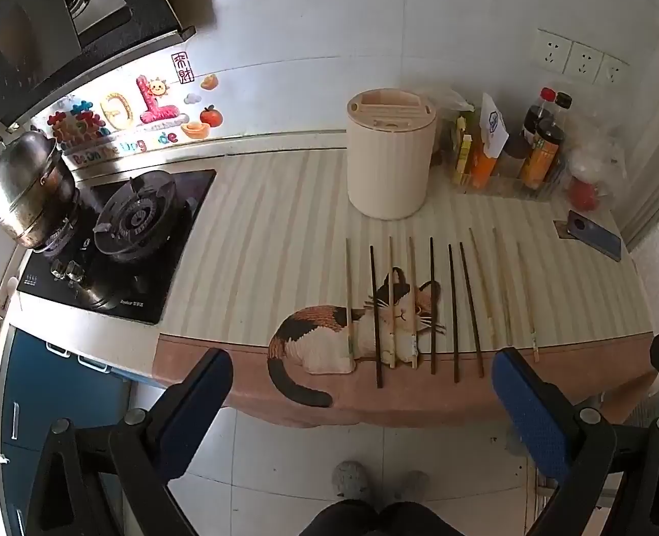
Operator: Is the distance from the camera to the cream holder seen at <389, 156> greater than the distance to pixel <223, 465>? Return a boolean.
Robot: false
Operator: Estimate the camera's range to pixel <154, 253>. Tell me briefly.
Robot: Around 23.0 inches.
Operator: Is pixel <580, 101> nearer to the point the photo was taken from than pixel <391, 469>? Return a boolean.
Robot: true
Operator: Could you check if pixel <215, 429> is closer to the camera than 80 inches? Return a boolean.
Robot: true
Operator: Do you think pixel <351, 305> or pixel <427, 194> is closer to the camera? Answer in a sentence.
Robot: Pixel <351, 305> is nearer.
